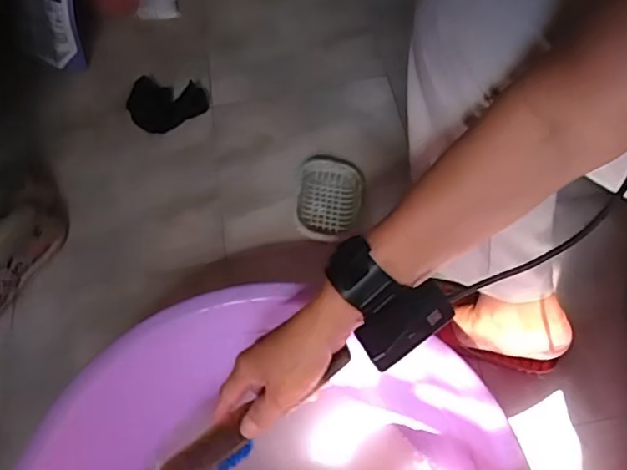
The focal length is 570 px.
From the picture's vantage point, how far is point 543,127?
358mm

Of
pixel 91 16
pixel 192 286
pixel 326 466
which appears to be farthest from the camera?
pixel 91 16

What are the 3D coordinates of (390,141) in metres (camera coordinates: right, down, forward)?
(0.118, -0.143, 0.876)

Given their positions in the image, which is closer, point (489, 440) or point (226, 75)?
point (489, 440)

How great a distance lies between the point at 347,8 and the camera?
1.027 m

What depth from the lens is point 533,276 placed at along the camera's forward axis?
0.584m

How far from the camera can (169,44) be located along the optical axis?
1020 millimetres

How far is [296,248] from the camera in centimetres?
79.9

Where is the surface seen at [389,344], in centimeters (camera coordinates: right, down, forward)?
(5.3, 7.6, 39.5)

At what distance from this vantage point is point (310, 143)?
0.887 m

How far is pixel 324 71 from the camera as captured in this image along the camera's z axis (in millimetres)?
970

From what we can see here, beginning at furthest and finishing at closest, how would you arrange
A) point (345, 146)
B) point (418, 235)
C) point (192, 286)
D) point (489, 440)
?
1. point (345, 146)
2. point (192, 286)
3. point (489, 440)
4. point (418, 235)

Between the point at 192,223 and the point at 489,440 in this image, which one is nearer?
the point at 489,440

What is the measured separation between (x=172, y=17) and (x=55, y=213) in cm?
45.3

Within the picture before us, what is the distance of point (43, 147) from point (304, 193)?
0.427 metres

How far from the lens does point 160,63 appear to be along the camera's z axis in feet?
3.204

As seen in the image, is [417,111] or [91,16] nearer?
[417,111]

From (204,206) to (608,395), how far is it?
0.588 m

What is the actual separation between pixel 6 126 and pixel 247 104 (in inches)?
15.31

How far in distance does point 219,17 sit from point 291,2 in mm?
134

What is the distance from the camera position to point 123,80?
958mm

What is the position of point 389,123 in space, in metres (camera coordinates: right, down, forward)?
(0.119, -0.174, 0.899)

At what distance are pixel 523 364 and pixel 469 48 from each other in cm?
38.5
